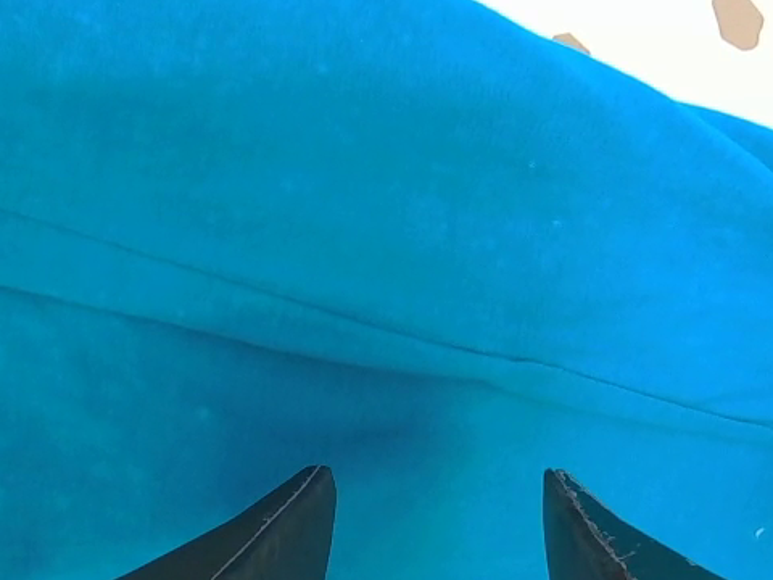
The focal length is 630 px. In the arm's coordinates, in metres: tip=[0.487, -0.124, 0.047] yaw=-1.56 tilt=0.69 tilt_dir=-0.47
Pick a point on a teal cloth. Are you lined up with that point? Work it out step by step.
Teal cloth: at (272, 229)
Where the gripper would land, going straight down: (403, 441)
Gap right in the image ≈ -0.031 m
Gap up in the image ≈ 0.056 m
Image right, in the arm's axes = (cos(yaw), sin(yaw)) = (cos(-1.56), sin(-1.56)) = (0.011, -1.000)
Image up, in the arm's axes = (-sin(yaw), cos(yaw)) = (1.000, 0.011)
Move = gap right × image right + gap up × image up = -0.031 × (0.011, -1.000) + 0.056 × (1.000, 0.011) = (0.056, 0.032) m
New position = tip + move = (0.487, -0.124) + (0.056, 0.032) = (0.543, -0.092) m
Distance to move = √(0.056² + 0.032²) = 0.064 m
Lined up (within 0.02 m)? 0.064 ≥ 0.02, so no
